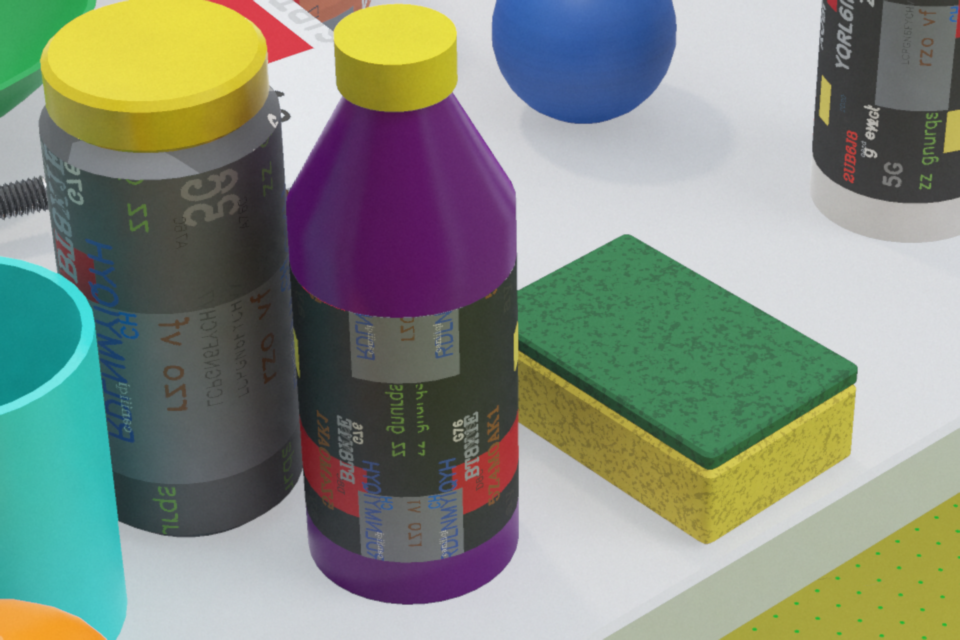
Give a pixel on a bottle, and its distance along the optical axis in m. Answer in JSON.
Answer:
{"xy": [405, 323], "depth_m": 0.663}

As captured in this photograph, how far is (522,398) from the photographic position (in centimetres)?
77.1

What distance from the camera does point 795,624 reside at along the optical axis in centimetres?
168.3

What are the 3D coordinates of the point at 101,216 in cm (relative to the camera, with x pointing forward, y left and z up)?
(67.6, 9.5, 2.6)

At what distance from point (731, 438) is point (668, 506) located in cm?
3.0

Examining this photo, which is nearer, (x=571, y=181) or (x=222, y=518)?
(x=222, y=518)

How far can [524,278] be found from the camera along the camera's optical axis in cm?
84.1

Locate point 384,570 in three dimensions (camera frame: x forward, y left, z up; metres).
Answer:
(0.711, 0.025, -0.066)

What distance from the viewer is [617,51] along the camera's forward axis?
34.55 inches

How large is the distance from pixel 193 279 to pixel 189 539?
0.296 feet

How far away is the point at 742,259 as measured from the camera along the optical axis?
848 mm

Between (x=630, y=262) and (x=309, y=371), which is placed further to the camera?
(x=630, y=262)

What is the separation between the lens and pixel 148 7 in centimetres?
69.7

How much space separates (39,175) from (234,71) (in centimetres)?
20.7

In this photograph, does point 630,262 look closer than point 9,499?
No

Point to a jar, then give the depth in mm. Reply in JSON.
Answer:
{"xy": [178, 255], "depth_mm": 680}

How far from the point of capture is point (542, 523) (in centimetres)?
74.4

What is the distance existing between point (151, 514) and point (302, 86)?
0.142 m

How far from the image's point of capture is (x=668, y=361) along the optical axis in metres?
0.749
